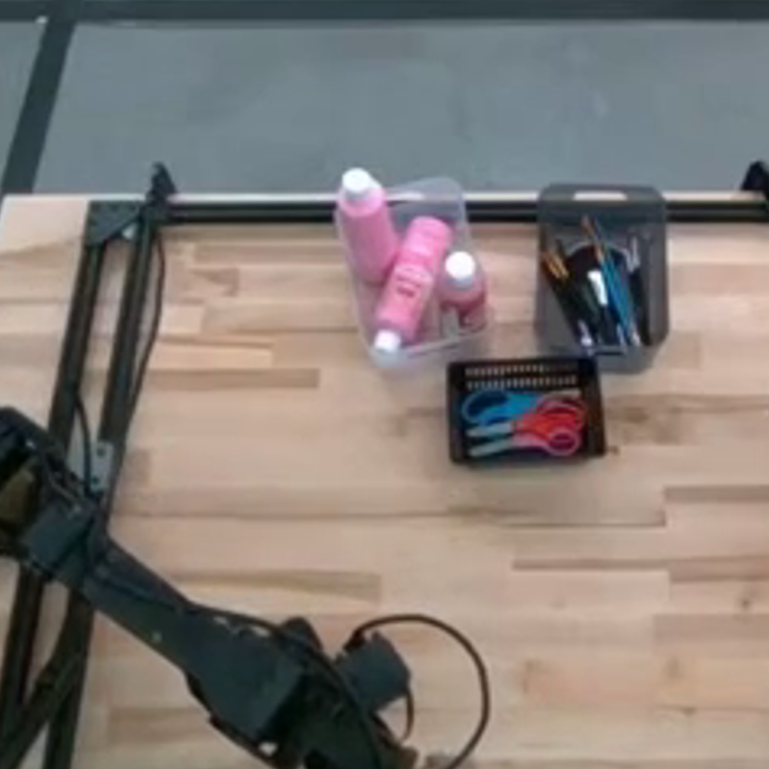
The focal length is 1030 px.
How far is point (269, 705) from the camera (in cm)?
71.3
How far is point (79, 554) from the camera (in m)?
0.646
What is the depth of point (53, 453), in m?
0.668
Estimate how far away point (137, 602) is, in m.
0.669
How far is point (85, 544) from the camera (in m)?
0.647
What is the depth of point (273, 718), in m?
0.713
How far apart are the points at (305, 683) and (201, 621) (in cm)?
8.9
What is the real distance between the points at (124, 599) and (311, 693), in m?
0.153
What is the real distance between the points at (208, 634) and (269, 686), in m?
0.058
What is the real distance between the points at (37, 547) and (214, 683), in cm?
15.1
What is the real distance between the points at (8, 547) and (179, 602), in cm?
11.2
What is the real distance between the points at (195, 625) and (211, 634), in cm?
1.4
